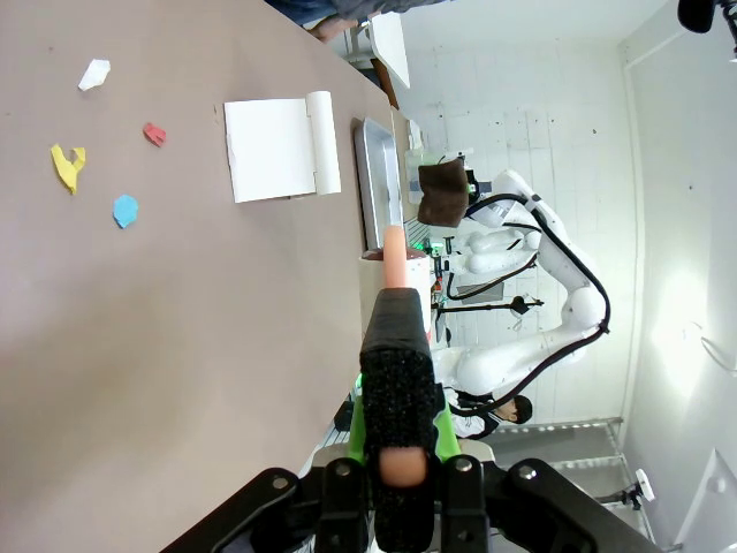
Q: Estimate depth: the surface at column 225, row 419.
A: It's about 35.4 cm away.
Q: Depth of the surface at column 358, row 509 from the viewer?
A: The depth is 8.4 cm.
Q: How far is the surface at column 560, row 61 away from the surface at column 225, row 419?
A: ~381.7 cm
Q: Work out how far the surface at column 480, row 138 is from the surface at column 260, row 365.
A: I get 339.5 cm.
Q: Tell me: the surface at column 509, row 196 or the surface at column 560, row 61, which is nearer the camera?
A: The surface at column 509, row 196 is closer.
